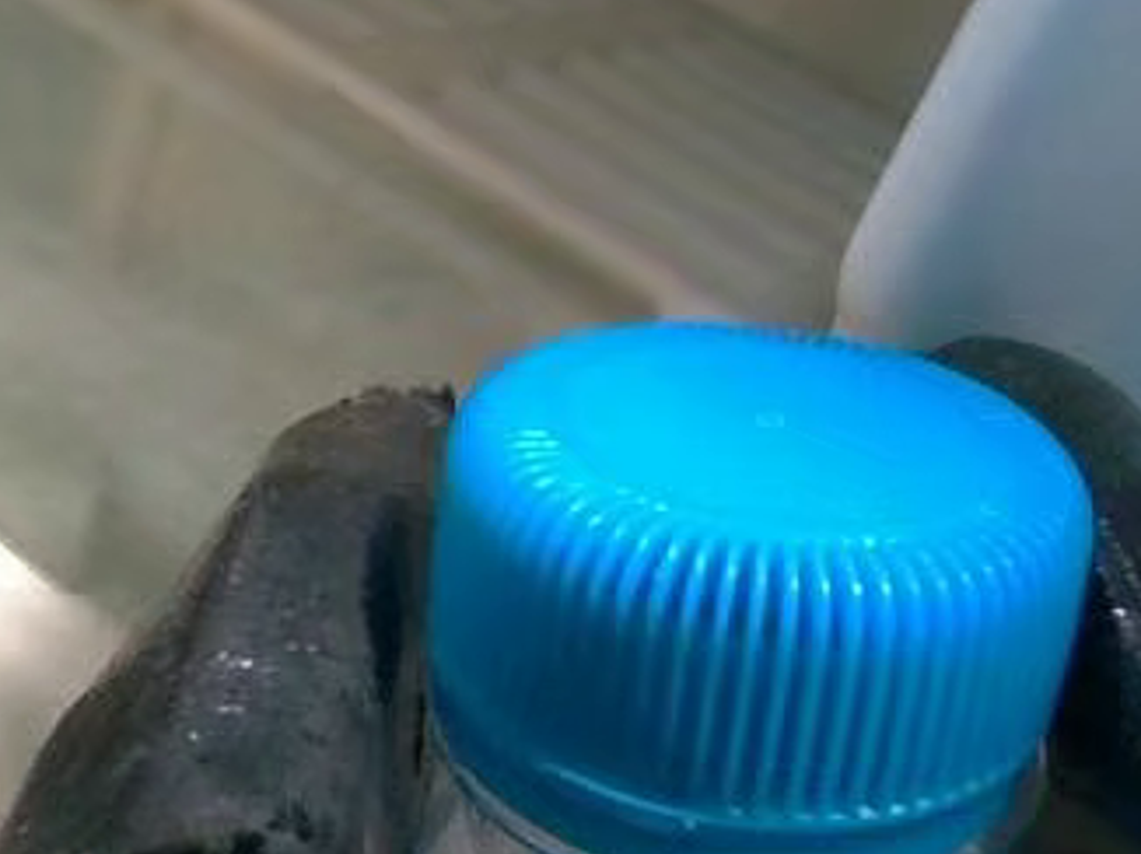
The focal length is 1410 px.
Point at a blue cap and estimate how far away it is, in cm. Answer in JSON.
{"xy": [764, 572], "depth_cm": 5.8}
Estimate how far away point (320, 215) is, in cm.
40.2
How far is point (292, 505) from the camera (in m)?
0.073
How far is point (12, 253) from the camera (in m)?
0.472
